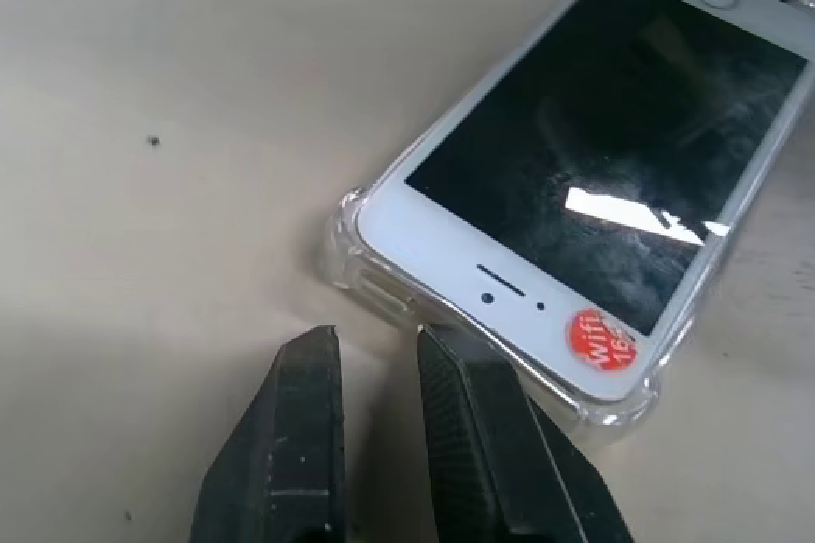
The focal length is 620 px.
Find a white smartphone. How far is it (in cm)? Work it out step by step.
Location: (570, 203)
Edge pixels: (489, 75), (731, 226)
Apparent span = √((731 - 489)² + (226 - 75)²) = 285 px
True span ≈ 5.4 cm
Distance = focal length · true span / apparent span = 620 · 5.4 / 285 = 11.7 cm
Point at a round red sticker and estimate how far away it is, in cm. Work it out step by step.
Location: (598, 343)
Edge pixels: (573, 321), (627, 365)
Apparent span = √((627 - 573)² + (365 - 321)²) = 70 px
True span ≈ 1.1 cm
Distance = focal length · true span / apparent span = 620 · 1.1 / 70 = 9.7 cm
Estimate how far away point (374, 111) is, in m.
0.13
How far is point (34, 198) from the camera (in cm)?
11.0
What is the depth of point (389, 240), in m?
0.10
